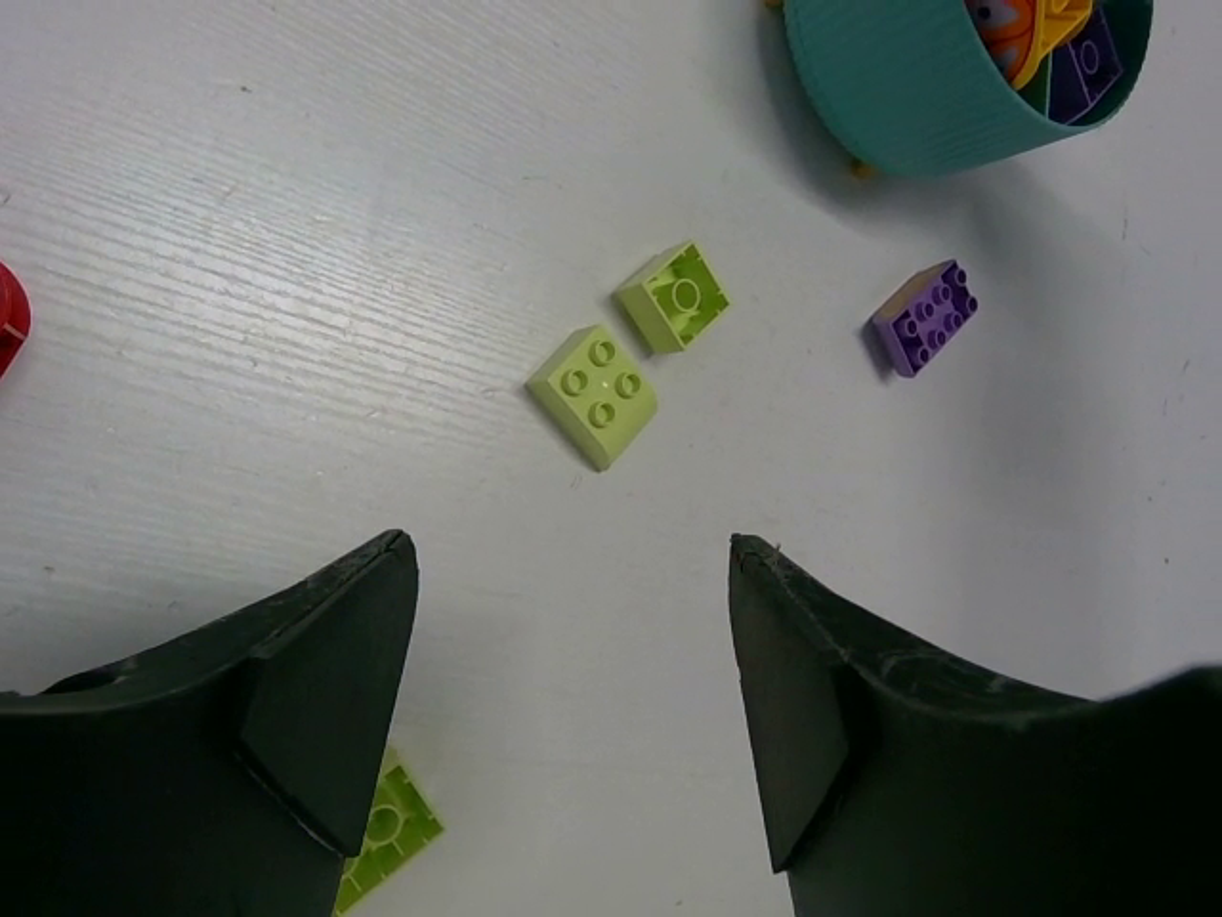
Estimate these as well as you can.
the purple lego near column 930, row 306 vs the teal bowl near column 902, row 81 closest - the teal bowl
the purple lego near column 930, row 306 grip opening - 3.5 cm
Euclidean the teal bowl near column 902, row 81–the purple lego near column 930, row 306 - 11.6 cm
